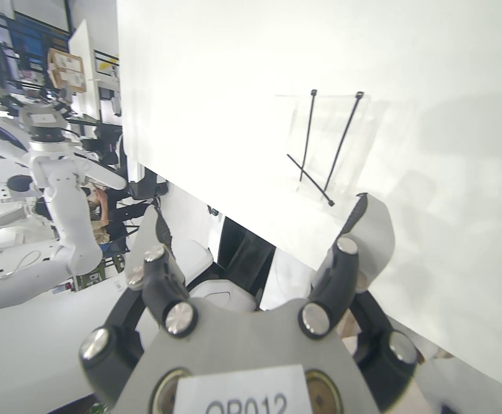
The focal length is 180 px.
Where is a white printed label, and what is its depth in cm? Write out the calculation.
Position in the image: (277, 390)
Edge pixels: (177, 389), (306, 389)
Size in the image = 306 - 177 = 129 px
True size ≈ 3.2 cm
Distance from the camera = focal length × true size / size in the image = 180 × 3.2 / 129 = 4.5 cm
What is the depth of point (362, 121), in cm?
17.5
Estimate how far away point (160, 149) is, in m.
0.50
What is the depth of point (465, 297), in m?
0.14
